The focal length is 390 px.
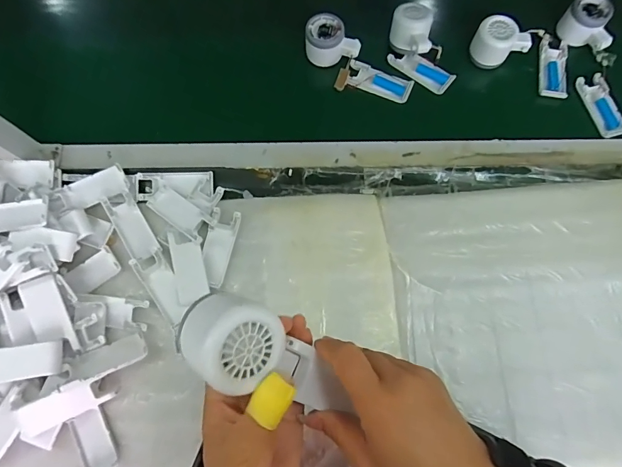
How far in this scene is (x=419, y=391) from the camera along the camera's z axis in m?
0.250

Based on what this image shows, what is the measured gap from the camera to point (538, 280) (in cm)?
51.8

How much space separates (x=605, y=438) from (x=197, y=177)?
2.017ft

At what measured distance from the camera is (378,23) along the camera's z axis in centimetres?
73.2

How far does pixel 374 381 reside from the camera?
248 mm

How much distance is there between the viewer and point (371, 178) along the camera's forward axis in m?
0.568

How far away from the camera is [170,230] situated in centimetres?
53.2

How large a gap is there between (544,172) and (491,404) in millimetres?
327

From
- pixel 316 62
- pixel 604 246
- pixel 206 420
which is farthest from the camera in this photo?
pixel 316 62

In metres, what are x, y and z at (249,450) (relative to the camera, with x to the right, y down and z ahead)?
(-0.039, 0.138, 0.250)

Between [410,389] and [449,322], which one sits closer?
[410,389]

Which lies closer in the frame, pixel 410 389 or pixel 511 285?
pixel 410 389

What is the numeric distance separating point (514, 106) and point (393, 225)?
0.949 ft

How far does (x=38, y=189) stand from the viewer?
532 millimetres

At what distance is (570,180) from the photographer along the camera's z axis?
55.2cm

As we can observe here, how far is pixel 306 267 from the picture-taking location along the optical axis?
1.731ft

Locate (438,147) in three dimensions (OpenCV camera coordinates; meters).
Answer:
(0.191, -0.128, 0.584)

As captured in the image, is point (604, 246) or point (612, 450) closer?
point (612, 450)

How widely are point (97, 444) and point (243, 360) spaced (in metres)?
0.346

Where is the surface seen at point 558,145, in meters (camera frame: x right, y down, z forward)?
(0.364, -0.129, 0.573)

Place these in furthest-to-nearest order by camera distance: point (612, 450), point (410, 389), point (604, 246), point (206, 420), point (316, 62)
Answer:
point (316, 62), point (604, 246), point (612, 450), point (206, 420), point (410, 389)

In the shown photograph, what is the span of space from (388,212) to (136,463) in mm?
443

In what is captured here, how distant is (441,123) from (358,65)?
0.564ft
